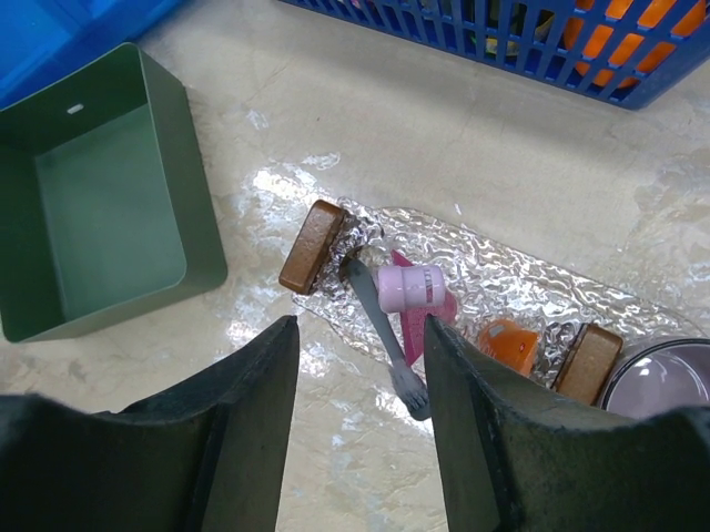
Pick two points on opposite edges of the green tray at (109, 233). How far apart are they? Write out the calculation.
Real size ≈ 20.6 cm
Edge pixels: (63, 80), (120, 321)
Size in pixels = √((120 − 63)² + (321 − 80)²) = 248 px
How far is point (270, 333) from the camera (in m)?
0.125
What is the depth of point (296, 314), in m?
0.356
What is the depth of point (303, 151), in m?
0.366
